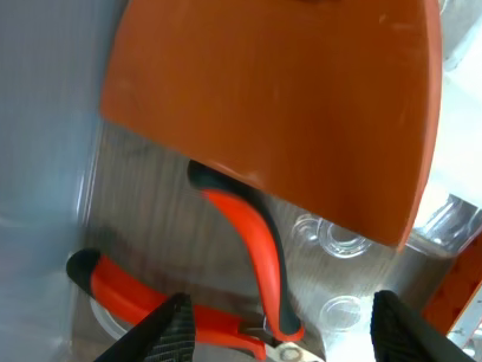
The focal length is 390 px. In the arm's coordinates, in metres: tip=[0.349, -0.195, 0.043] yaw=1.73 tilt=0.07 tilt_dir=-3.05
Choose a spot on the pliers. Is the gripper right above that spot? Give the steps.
Pliers: pixel (123, 295)
Going straight down, the gripper lands at: (283, 212)
Offset right in the image ~ -0.059 m
Offset up in the image ~ -0.026 m
Image right, in the arm's axes = (cos(yaw), sin(yaw)) = (cos(1.73), sin(1.73)) = (-0.159, 0.987)
Image up, in the arm's axes = (-sin(yaw), cos(yaw)) = (-0.987, -0.159)
Move = offset right * image right + offset up * image up = -0.059 * (-0.159, 0.987) + (-0.026) * (-0.987, -0.159) = (0.035, -0.054) m
New position = tip + move = (0.349, -0.195) + (0.035, -0.054) = (0.384, -0.249) m
Distance to move = sqrt(0.035**2 + (-0.054)**2) = 0.064 m
Lined up (within 0.02 m)? 0.064 >= 0.02, so no
